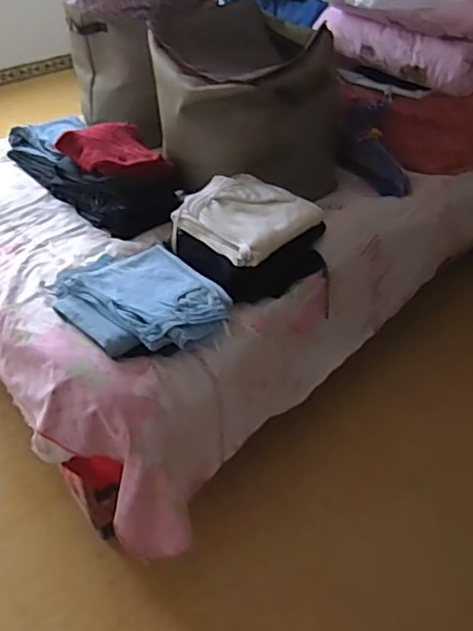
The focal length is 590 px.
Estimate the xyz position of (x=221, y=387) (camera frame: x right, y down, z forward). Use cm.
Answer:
(-3.4, 16.3, 135.7)

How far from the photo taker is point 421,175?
1968 millimetres

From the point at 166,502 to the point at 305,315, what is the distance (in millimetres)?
580

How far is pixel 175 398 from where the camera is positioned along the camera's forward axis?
124.9 cm

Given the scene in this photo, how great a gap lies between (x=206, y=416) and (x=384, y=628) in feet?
2.30

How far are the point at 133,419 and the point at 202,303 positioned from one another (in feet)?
0.97

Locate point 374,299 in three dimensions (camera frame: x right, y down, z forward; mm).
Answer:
(420, -52, 1793)

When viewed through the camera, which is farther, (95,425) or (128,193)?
(128,193)

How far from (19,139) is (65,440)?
1.22 meters

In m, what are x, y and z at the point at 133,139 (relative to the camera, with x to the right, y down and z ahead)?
(-0.311, -0.527, 1.739)

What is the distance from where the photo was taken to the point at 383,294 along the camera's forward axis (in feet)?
5.96

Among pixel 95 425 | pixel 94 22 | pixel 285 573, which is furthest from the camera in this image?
pixel 94 22

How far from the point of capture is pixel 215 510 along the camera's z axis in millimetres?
1693

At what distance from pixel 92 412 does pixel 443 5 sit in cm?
137.1

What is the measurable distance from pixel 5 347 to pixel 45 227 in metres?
0.49

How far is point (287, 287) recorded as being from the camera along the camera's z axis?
1470 millimetres

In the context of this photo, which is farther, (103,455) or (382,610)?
(382,610)

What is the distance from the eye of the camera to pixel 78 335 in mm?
1274

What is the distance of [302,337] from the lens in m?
1.58

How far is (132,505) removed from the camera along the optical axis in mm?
1264

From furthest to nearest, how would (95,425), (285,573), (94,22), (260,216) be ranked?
1. (94,22)
2. (285,573)
3. (260,216)
4. (95,425)

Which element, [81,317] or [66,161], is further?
[66,161]

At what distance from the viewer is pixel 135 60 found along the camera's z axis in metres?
1.86
